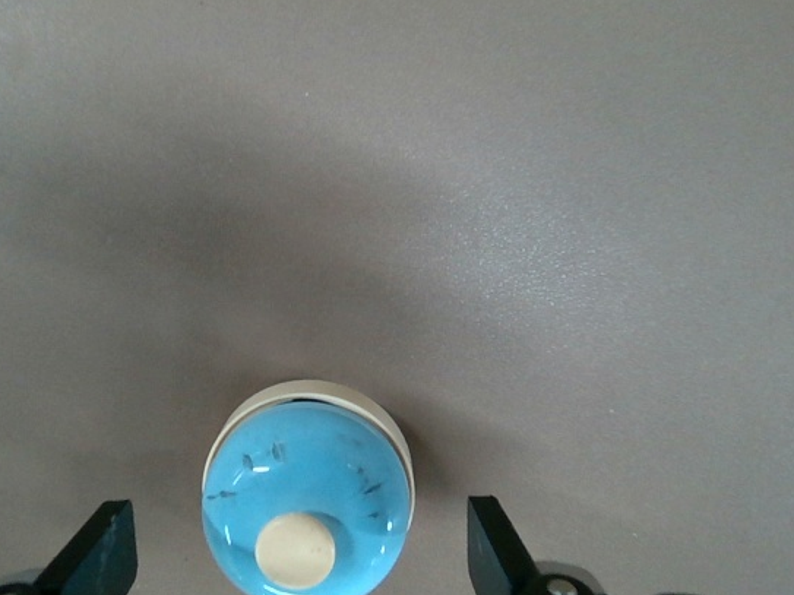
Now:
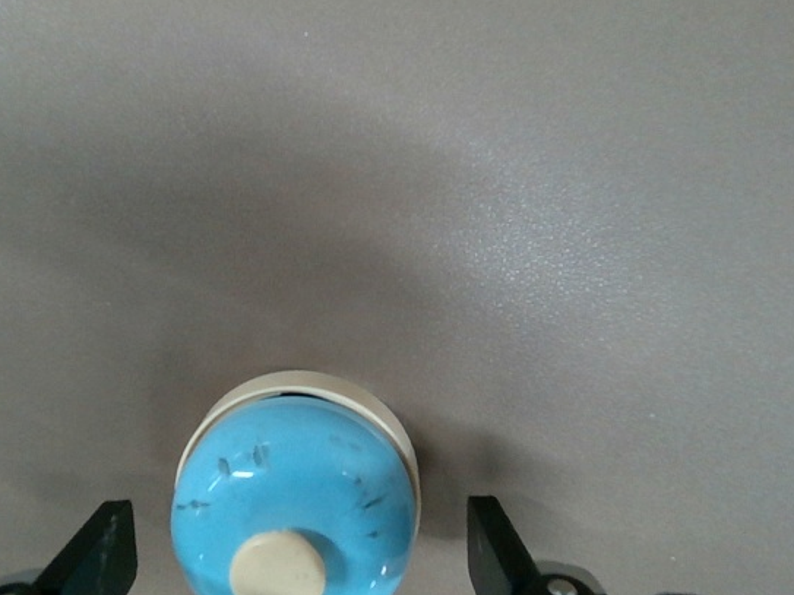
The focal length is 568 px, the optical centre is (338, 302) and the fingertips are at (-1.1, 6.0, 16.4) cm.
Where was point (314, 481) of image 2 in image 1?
[323, 472]
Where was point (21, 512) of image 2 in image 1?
[60, 501]
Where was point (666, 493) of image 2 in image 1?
[626, 477]
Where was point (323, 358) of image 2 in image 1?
[327, 367]
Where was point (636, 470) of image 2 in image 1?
[600, 458]
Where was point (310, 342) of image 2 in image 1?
[315, 352]
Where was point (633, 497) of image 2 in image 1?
[598, 482]
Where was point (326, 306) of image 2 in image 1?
[329, 322]
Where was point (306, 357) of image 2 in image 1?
[311, 365]
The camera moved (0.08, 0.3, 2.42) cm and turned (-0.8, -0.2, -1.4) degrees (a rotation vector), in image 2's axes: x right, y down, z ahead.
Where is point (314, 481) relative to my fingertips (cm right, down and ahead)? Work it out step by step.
Same point in image 1: (323, 472)
Lens distortion: small
With the camera's turn undone = (323, 472) rotated by (0.8, 0.2, 1.4) degrees = (321, 463)
Shift in y = 463 - 481 = -18 px
Pixels from centre = 463 - 302 = 161 px
Depth = (focal length * move down - pixels from centre * move ahead) / shift = (568 * 0.3 - 161 * 2.42) / (-18) = (170.4 - 389.62) / (-18) = -219.22 / (-18) = 12.2 cm
Right of the camera = (x - centre x) * depth / focal length = (314 - 338) * 12.2 / 568 = -0.5 cm
Down from the camera = (y - centre y) * depth / focal length = (481 - 302) * 12.2 / 568 = 3.8 cm
Offset = (right, down, depth) - fingertips = (-0.5, 3.8, 12.2) - (-1.1, 6.0, 16.4) = (0.6, -2.2, -4.2) cm
If I closed now, would that point be between the fingertips? no
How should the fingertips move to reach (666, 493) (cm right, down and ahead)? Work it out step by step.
Same point in image 1: (626, 477)
Lens distortion: small
With the camera's turn undone = (626, 477) rotated by (0.8, 0.2, 1.4) degrees = (623, 476)
Shift in x = 623 - 666 = -43 px
Pixels from centre = 623 - 338 = 285 px
Depth = (focal length * move right - pixels from centre * move ahead) / shift = (568 * 0.08 - 285 * 2.42) / (-43) = (45.44 - 689.7) / (-43) = -644.26 / (-43) = 15.0 cm
Right of the camera = (x - centre x) * depth / focal length = (666 - 338) * 15.0 / 568 = 8.7 cm
Down from the camera = (y - centre y) * depth / focal length = (493 - 302) * 15.0 / 568 = 5.0 cm
Offset = (right, down, depth) - fingertips = (8.7, 5.0, 15.0) - (-1.1, 6.0, 16.4) = (9.8, -1.0, -1.4) cm
If I closed now, would that point be between the fingertips? no
